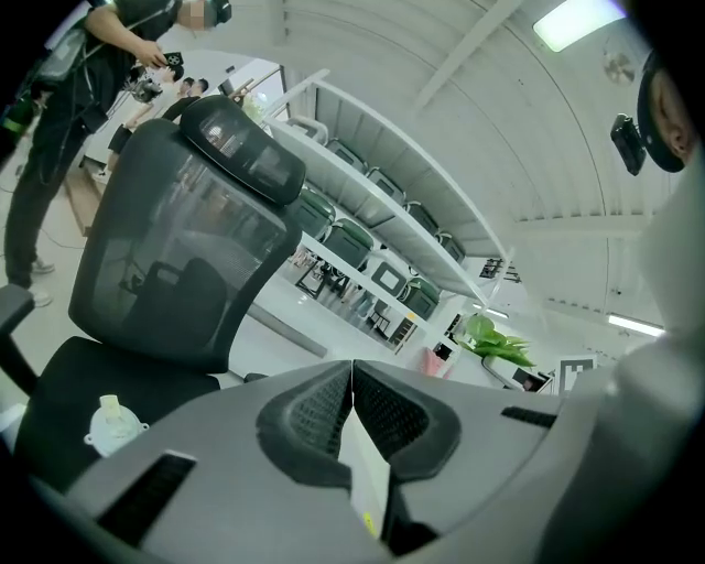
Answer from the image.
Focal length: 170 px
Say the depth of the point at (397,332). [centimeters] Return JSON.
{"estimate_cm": 376.9}
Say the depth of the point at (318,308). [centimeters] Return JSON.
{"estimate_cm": 136.5}
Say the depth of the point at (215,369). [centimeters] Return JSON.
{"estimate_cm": 39.8}
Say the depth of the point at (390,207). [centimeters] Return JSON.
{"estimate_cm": 88.5}
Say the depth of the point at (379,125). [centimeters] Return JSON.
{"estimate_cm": 85.6}
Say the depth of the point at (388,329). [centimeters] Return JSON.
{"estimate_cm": 420.4}
